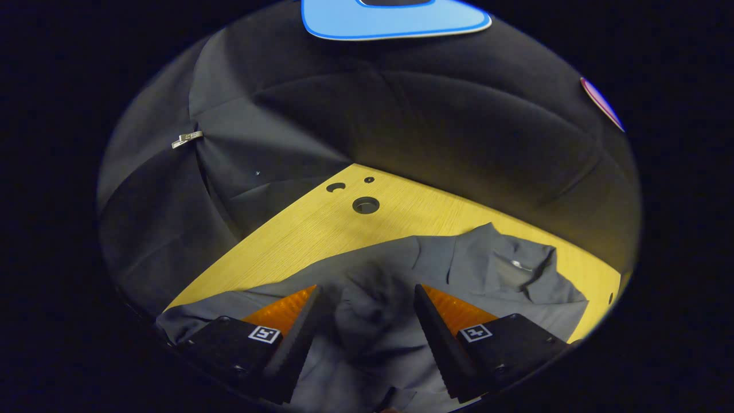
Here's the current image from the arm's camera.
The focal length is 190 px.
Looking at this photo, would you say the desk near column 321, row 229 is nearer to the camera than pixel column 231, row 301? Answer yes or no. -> No
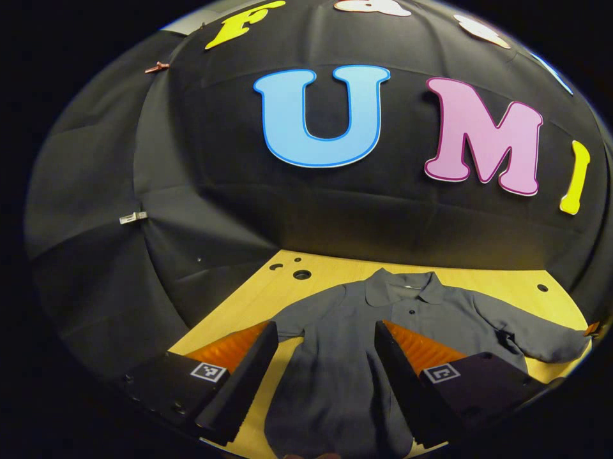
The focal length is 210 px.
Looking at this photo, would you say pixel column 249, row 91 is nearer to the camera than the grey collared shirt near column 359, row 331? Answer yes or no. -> No
